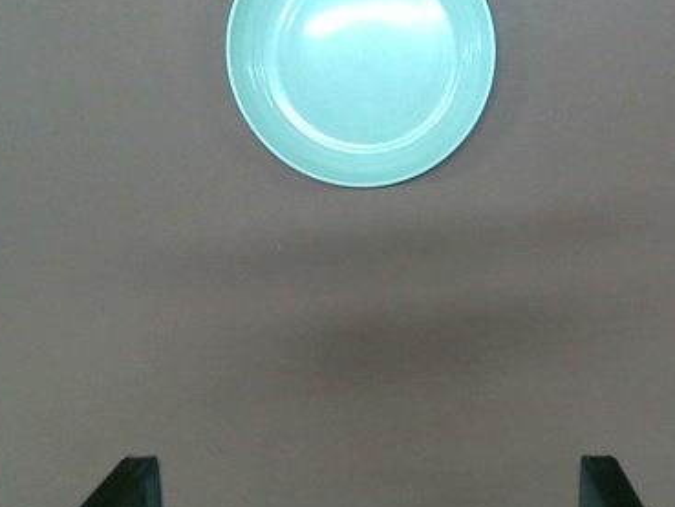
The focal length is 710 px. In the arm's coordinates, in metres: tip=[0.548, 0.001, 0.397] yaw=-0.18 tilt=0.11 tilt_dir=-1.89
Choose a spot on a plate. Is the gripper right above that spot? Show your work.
Plate: pixel (361, 44)
Spot straight below the gripper: (411, 183)
Error right in the picture ≈ -0.035 m
Error up in the picture ≈ 0.108 m
Picture right, in the arm's axes = (cos(yaw), sin(yaw)) = (cos(-0.18), sin(-0.18)) = (0.984, -0.179)
Picture up, in the arm's axes = (-sin(yaw), cos(yaw)) = (0.179, 0.984)
Move = error right × picture right + error up × picture up = -0.035 × (0.984, -0.179) + 0.108 × (0.179, 0.984) = (-0.015, 0.113) m
New position = tip + move = (0.548, 0.001) + (-0.015, 0.113) = (0.533, 0.114) m
Length of the move = √((-0.015)² + 0.113²) = 0.114 m
Lined up (within 0.02 m)? 0.114 ≥ 0.02, so no
